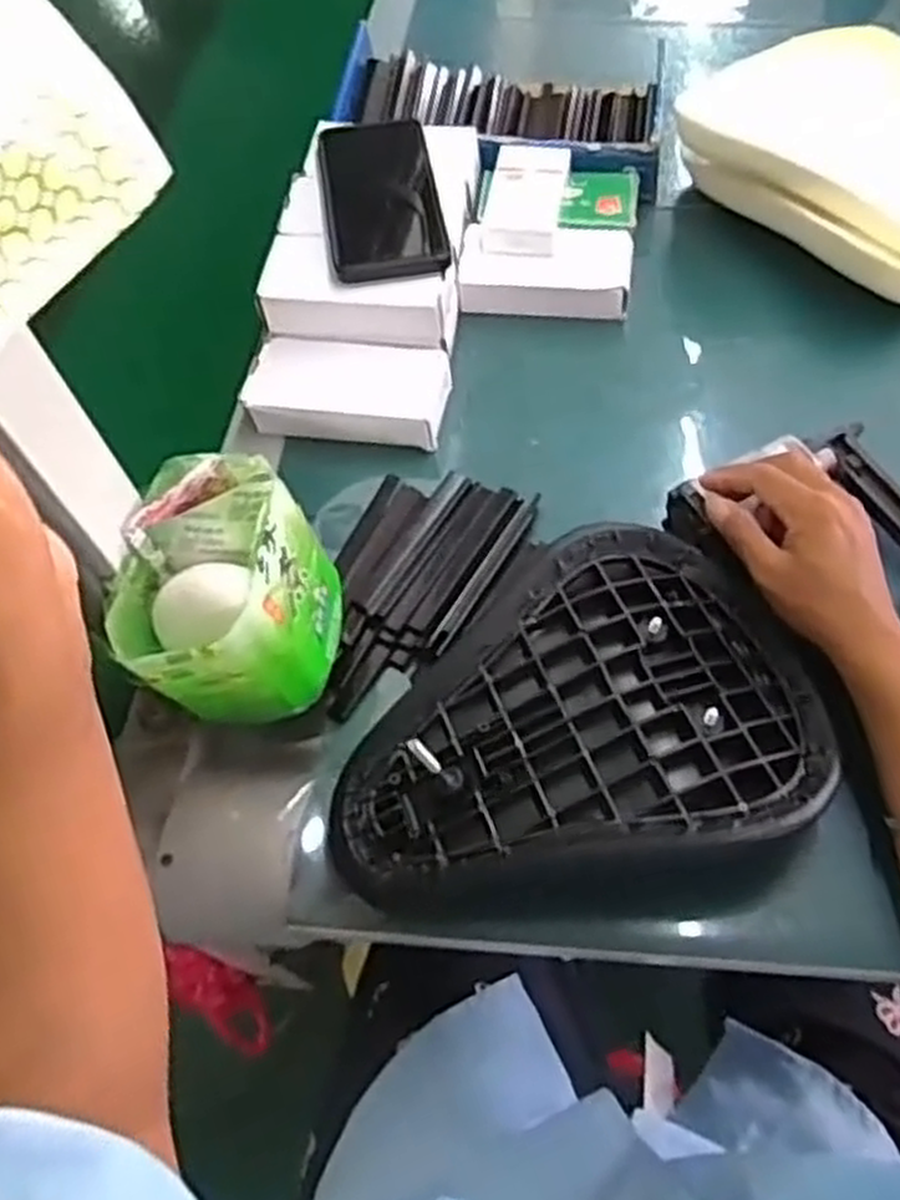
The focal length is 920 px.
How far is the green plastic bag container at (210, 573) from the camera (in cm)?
45.1
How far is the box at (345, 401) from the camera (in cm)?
61.2
